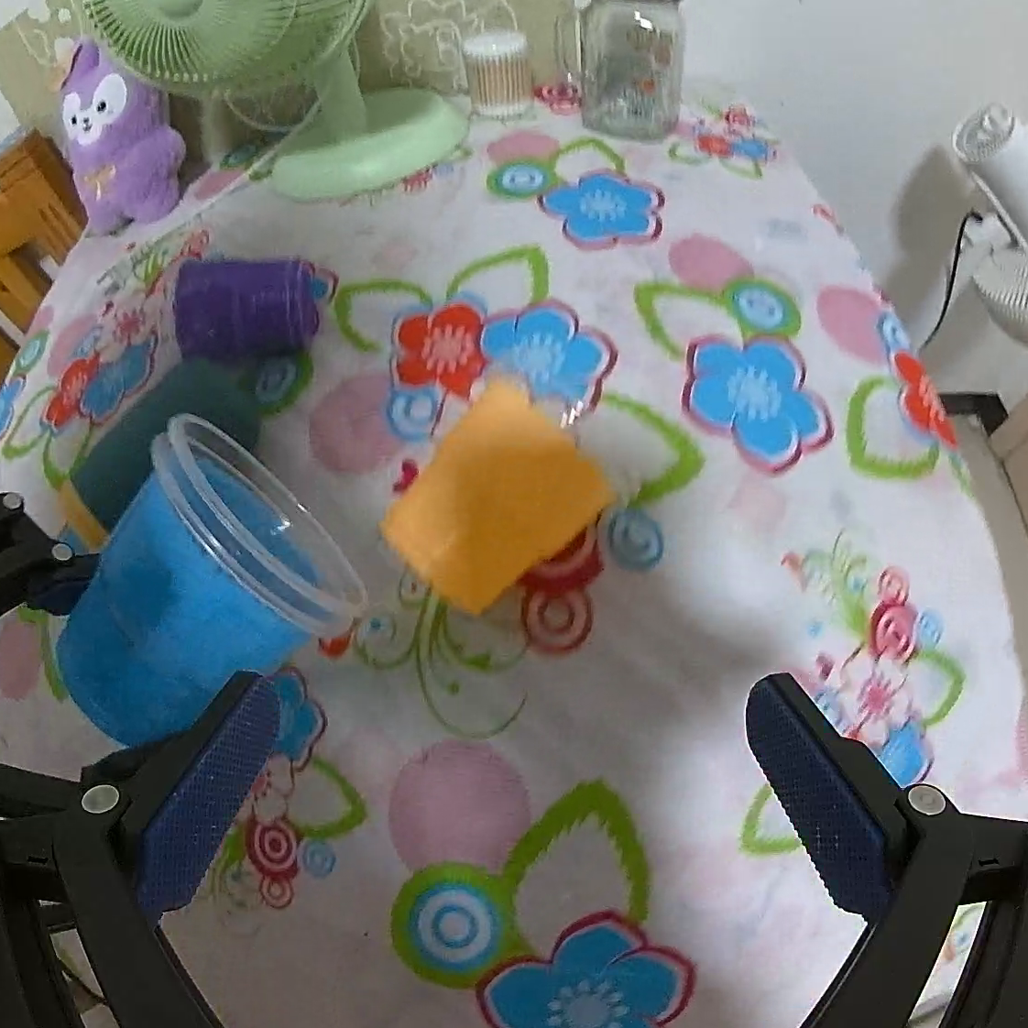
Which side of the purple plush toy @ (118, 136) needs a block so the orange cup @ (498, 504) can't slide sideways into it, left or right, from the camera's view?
Right
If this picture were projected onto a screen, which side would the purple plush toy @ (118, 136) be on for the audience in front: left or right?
Left
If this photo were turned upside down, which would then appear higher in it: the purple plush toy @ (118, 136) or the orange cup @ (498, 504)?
The orange cup
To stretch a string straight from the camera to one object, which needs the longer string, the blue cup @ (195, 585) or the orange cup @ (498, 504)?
The orange cup
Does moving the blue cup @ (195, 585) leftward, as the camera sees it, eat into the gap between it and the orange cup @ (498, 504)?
No
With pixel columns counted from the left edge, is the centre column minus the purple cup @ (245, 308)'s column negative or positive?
Positive
